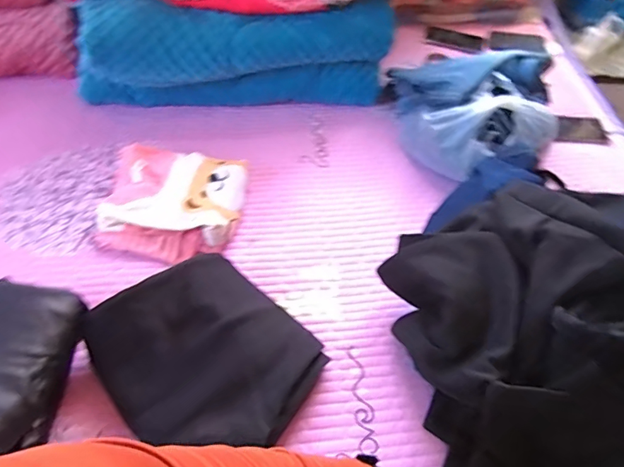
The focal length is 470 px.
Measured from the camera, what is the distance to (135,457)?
0.24 m

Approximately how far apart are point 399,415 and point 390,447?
0.139 ft

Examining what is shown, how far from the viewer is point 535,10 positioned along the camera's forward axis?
4.227ft

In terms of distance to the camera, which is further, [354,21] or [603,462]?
[354,21]

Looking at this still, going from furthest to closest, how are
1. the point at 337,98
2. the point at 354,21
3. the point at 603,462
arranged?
the point at 337,98 > the point at 354,21 > the point at 603,462

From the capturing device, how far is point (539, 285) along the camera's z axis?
0.56m

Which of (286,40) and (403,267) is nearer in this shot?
(403,267)

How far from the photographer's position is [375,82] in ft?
3.36

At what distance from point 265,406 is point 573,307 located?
38.7cm

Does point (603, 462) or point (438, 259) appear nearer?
point (603, 462)

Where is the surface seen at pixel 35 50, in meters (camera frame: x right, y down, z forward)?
(-0.601, -0.398, 1.018)

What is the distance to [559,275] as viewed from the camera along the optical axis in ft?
1.82

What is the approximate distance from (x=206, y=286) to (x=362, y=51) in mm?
609

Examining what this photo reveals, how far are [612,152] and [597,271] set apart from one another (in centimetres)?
58.3

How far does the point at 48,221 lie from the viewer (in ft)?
2.66

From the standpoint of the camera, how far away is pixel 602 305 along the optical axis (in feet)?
1.79

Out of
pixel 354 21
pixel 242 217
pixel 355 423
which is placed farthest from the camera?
pixel 354 21

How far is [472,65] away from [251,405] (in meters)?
0.70

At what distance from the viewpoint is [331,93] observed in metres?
1.04

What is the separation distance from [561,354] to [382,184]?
477 millimetres

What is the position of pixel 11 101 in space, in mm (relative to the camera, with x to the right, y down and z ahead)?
(-672, -297, 1048)

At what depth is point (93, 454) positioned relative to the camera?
219 mm

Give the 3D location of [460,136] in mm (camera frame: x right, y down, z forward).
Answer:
(265, -173, 835)
